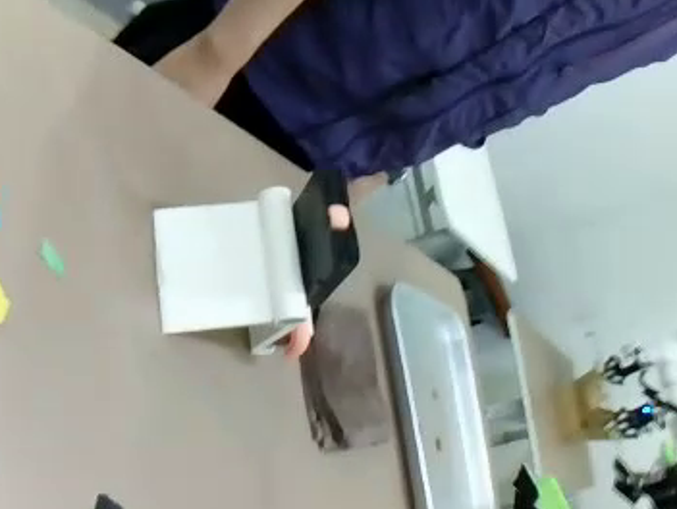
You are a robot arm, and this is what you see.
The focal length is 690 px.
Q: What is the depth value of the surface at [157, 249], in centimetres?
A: 53.8 cm.
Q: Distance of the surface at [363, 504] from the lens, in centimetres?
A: 71.7 cm.
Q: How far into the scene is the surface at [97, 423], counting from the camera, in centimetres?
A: 42.7 cm.
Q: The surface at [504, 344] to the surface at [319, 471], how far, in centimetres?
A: 353.2 cm.
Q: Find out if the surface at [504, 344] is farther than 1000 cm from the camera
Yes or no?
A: No.
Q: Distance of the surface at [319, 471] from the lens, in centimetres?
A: 65.8 cm.
